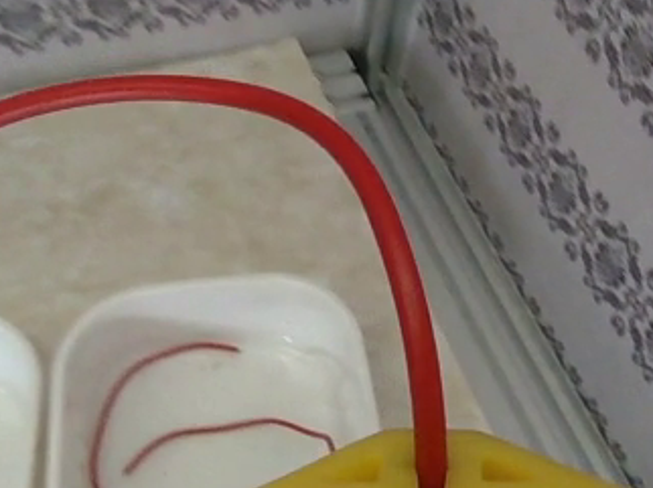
Is the spot at pixel (114, 43) farther from the camera than the spot at pixel (601, 5), or is it the other way around? spot at pixel (114, 43)
Report the depth value at the spot at pixel (540, 480). (Unit: inches) 3.0
Could you work out the distance between the spot at pixel (538, 385) and the spot at pixel (248, 379) (inches)? 7.9
